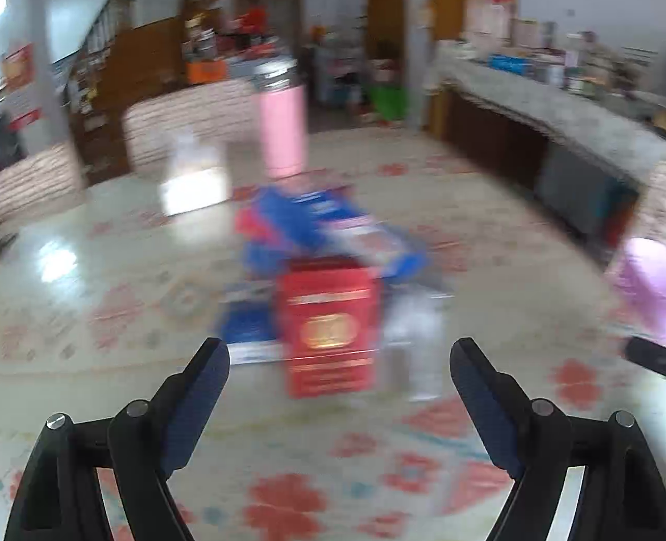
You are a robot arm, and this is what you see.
How far from the pale crumpled wrapper located at (416, 340) is the pink tumbler located at (282, 122), in centimetres? Answer: Approx. 36.2 centimeters.
distance camera the pale crumpled wrapper located at (416, 340)
(in centimetres) Answer: Approx. 25.5 centimeters.
Farther one, the red box located at (327, 330) or the pink tumbler located at (282, 122)? Answer: The pink tumbler.
i need the depth for the surface at (274, 299)
(in centimetres) Answer: Approx. 26.4 centimeters.
